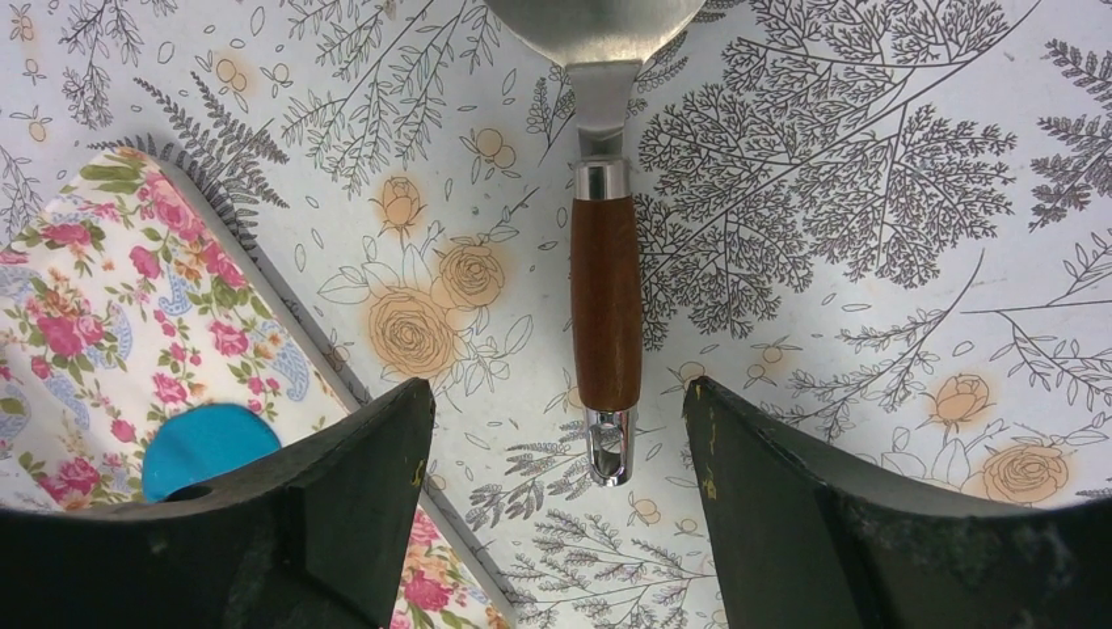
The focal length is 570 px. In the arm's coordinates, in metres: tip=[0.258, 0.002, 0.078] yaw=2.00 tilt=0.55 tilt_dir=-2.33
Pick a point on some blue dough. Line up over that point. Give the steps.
Blue dough: at (218, 438)
Spot straight below the gripper: (593, 322)
Gap right in the image ≈ -0.192 m
Gap up in the image ≈ -0.084 m
Image right, in the arm's axes = (cos(yaw), sin(yaw)) = (cos(2.00), sin(2.00)) = (-0.416, 0.909)
Image up, in the arm's axes = (-sin(yaw), cos(yaw)) = (-0.909, -0.416)
Move = gap right · image right + gap up · image up = -0.192 · (-0.416, 0.909) + (-0.084) · (-0.909, -0.416) = (0.156, -0.140) m
Goal = tip + move = (0.258, 0.002) + (0.156, -0.140) = (0.414, -0.138) m
Length of the move = √(0.156² + (-0.140)²) = 0.210 m
Already lined up (within 0.02 m)? 0.210 ≥ 0.02, so no
